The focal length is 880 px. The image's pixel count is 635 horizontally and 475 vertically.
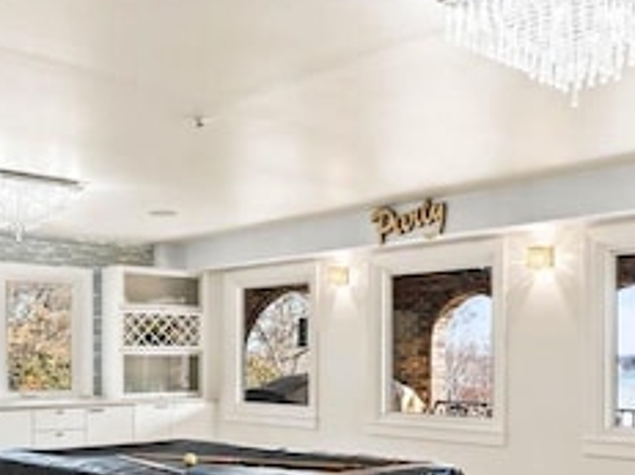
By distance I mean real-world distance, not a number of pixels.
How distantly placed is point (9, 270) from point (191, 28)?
17.5ft

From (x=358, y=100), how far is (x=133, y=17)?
1188 millimetres

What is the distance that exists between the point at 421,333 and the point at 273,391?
5.90 feet

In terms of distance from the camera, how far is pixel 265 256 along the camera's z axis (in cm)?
793

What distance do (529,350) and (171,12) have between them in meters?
3.87

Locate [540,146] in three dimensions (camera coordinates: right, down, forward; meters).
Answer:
(1.24, -0.48, 4.89)

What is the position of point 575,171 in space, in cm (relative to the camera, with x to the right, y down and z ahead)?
(163, -40, 552)

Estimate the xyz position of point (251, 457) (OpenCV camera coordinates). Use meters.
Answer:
(-0.35, 1.19, 4.64)

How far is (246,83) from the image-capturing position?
391 cm

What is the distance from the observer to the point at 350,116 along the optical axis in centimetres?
435

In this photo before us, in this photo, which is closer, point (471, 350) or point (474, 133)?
point (474, 133)

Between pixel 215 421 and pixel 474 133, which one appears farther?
pixel 215 421

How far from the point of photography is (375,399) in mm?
7188

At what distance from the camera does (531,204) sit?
5796 millimetres

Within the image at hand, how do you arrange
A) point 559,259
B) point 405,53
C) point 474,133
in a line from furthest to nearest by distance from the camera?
point 559,259, point 474,133, point 405,53

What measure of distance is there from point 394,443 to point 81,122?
3.78 metres

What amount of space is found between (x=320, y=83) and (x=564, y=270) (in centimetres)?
282

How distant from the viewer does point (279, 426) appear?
26.5 feet

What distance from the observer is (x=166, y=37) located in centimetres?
340

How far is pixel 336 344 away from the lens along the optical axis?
7626mm

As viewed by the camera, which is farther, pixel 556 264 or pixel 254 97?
pixel 556 264

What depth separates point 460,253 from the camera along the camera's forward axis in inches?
262

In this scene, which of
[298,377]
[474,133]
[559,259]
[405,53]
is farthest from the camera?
[298,377]
